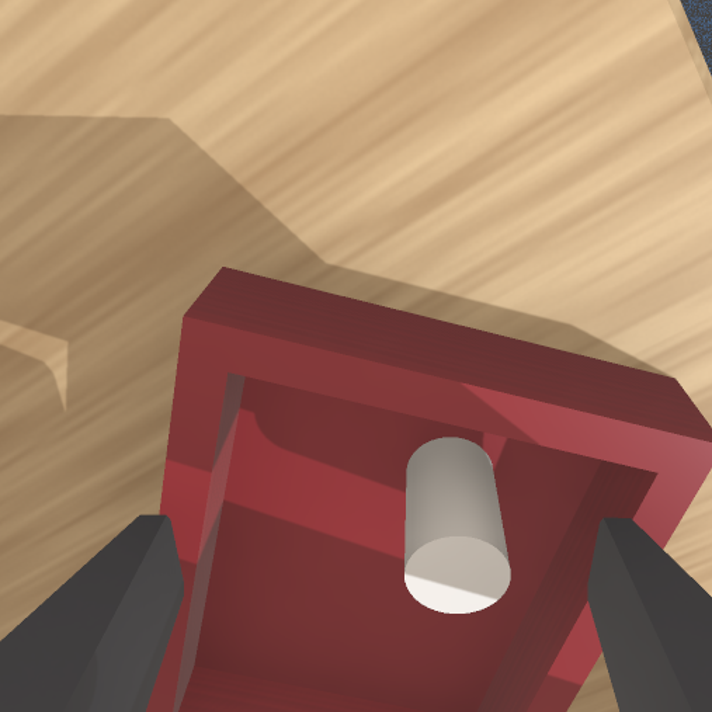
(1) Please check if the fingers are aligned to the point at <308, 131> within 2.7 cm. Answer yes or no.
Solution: no
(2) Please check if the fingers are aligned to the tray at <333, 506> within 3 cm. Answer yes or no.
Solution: yes
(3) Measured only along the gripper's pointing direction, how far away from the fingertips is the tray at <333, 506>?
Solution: 1.9 cm
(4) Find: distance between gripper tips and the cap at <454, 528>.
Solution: 1.3 cm
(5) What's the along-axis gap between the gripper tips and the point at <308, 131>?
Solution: 2.3 cm
